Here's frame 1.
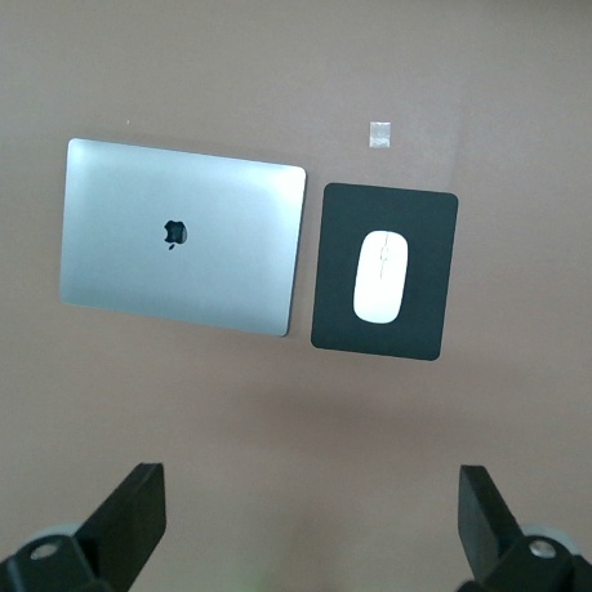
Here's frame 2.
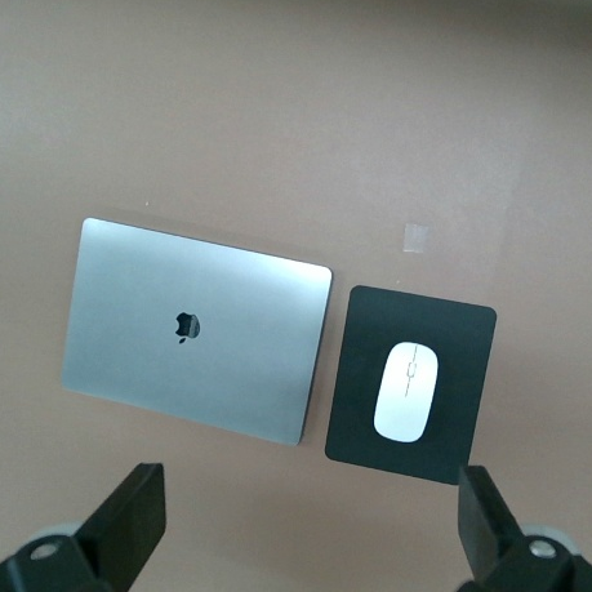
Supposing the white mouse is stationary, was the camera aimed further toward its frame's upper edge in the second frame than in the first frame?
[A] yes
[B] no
A
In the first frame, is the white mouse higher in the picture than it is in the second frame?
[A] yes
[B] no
A
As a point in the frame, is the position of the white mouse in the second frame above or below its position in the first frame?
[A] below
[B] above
A
